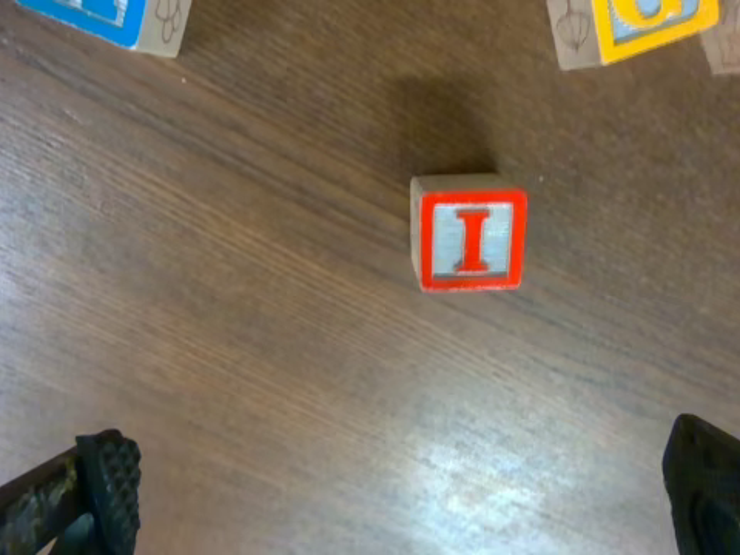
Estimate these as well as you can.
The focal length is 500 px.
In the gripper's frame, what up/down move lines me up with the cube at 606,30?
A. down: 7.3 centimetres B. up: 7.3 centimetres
B.
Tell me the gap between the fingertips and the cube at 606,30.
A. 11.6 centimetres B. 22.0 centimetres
A.
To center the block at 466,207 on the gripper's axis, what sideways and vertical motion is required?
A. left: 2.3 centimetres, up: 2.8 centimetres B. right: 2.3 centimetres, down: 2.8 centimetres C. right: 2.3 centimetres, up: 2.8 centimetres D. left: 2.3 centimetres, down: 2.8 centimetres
C.
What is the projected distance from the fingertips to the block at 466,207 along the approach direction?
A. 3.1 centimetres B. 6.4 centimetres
B.
